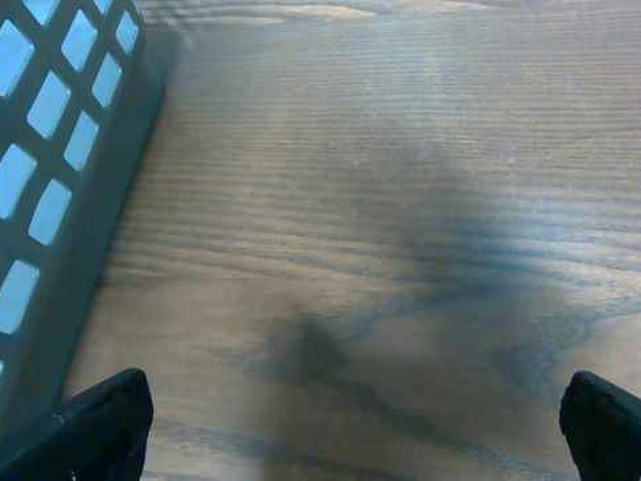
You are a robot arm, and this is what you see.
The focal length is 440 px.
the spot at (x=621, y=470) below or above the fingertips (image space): below
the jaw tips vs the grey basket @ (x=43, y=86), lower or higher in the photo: lower
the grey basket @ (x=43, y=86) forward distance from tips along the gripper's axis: 4.0 inches
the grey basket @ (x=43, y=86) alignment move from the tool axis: left by 4.6 inches, up by 2.1 inches
